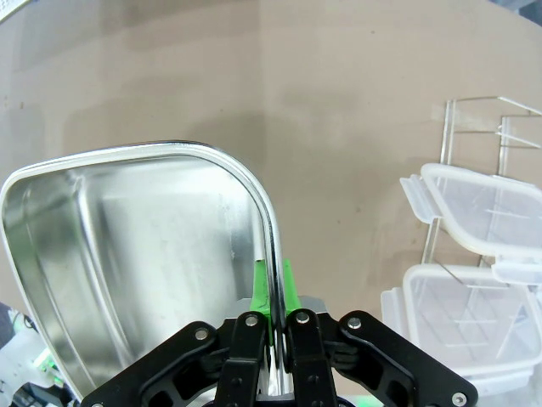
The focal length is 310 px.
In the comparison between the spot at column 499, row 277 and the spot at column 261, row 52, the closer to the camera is the spot at column 499, row 277.
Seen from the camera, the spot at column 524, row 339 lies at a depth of 26.1 cm.
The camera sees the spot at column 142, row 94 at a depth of 34.3 cm.
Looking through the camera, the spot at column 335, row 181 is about 34.4 cm away.
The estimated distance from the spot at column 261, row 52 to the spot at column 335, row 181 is 17.0 cm.
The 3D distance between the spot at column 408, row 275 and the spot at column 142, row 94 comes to 38.0 cm.
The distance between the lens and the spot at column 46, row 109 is 35.9 cm.
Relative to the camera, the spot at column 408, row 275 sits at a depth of 31.7 cm.
